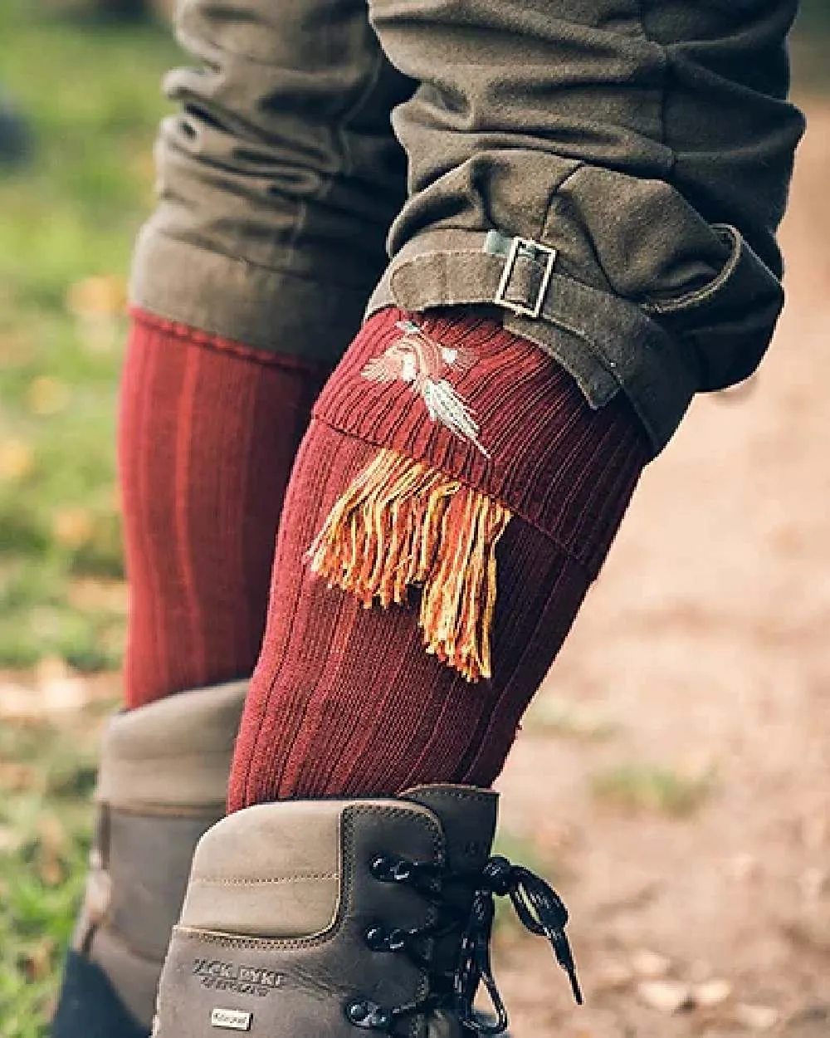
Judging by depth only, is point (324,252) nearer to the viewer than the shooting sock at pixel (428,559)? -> No.
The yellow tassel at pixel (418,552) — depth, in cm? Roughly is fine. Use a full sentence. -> The z-distance from the camera to the yellow tassel at pixel (418,552) is 110cm.
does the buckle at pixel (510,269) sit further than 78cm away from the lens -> Yes.
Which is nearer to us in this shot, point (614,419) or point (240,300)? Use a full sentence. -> Between point (614,419) and point (240,300), the lens is nearest to point (614,419).
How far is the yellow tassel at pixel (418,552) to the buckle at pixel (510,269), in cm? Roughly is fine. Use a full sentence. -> The distance of the yellow tassel at pixel (418,552) from the buckle at pixel (510,269) is about 13cm.
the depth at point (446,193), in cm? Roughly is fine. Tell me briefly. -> The estimated depth of point (446,193) from the camera is 111cm.
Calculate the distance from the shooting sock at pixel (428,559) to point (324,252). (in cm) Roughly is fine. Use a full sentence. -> The estimated distance from point (324,252) to the shooting sock at pixel (428,559) is 32cm.
